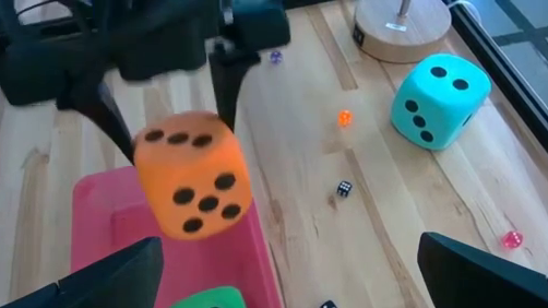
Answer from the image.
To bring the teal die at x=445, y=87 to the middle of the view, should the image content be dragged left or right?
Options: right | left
left
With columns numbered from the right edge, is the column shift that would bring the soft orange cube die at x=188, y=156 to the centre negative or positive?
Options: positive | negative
negative
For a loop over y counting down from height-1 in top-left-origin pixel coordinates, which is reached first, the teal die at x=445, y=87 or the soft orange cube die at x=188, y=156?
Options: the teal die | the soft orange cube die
the soft orange cube die
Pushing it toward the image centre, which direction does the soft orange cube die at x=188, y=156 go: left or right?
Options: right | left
right
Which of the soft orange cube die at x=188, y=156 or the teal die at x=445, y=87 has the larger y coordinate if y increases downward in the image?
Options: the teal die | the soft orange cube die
the soft orange cube die
